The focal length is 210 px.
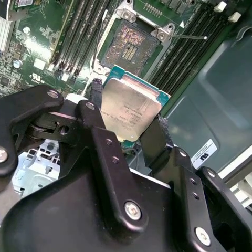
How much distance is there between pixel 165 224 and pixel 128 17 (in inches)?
8.68

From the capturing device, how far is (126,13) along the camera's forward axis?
9.08 inches

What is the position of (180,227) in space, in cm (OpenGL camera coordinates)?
(1.8, -3.4, -7.2)

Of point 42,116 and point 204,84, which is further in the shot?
point 204,84

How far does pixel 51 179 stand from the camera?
261 millimetres

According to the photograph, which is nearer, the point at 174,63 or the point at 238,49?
the point at 238,49

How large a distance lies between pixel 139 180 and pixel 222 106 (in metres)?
0.158

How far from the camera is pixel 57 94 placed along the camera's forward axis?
0.104m

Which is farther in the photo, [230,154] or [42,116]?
[230,154]

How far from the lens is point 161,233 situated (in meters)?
0.070

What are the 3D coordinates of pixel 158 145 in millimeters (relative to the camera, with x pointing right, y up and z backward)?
(21, -12, -137)

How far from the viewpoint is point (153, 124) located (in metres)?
0.152

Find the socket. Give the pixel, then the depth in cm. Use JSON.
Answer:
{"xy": [128, 44], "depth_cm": 25.0}

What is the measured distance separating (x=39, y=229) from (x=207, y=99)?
226 millimetres

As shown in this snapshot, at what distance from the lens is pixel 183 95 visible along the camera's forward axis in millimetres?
286

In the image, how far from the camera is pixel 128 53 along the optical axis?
0.840 feet

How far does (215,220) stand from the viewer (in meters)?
0.101

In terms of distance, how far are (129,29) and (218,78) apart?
115 millimetres

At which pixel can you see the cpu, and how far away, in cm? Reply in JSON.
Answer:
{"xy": [131, 105], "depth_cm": 14.4}
